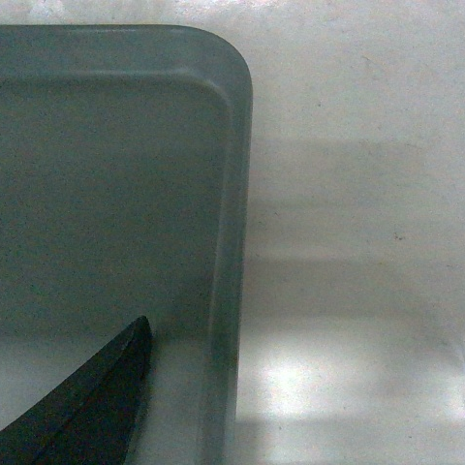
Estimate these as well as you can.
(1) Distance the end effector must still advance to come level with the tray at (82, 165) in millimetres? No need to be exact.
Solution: about 46 millimeters
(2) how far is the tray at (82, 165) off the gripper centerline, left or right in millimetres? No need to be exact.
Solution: 73 millimeters to the left
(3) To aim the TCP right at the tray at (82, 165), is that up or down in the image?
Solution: up
